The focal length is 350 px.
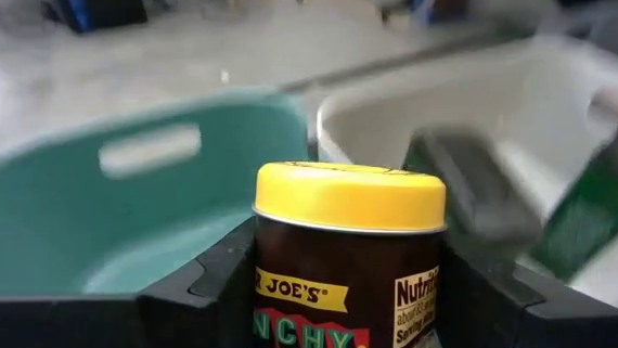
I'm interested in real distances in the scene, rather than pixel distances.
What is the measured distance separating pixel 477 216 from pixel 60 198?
0.179 metres

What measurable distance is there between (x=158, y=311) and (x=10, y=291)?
140mm

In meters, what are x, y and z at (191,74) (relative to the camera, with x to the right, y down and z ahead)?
(-0.646, -0.546, 1.899)

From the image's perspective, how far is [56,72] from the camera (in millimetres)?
1859

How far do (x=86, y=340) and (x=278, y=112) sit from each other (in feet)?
0.483

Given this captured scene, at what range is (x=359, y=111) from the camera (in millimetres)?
186

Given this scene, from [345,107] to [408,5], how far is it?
2.932 metres

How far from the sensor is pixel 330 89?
1.868 m

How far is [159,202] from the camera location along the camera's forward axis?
19.1cm

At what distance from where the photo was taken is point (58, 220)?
0.533 ft

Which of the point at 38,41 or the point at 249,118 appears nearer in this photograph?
the point at 249,118

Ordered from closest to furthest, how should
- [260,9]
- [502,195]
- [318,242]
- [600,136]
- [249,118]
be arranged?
[318,242] < [502,195] < [249,118] < [600,136] < [260,9]

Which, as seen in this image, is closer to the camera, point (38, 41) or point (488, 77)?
point (488, 77)

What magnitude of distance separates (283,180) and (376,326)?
0.037 m

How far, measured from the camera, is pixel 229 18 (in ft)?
7.887

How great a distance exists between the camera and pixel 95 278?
182 millimetres

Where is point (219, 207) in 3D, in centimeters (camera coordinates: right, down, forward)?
(-5.3, 2.0, 20.7)

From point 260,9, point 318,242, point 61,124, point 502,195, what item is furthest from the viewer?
point 260,9

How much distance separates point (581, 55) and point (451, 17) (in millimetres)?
2758

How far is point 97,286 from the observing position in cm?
18.0

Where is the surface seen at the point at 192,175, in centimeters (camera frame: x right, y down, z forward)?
(-6.4, 0.1, 19.0)

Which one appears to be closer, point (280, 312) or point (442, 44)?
point (280, 312)

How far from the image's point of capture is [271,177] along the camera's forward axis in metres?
0.080
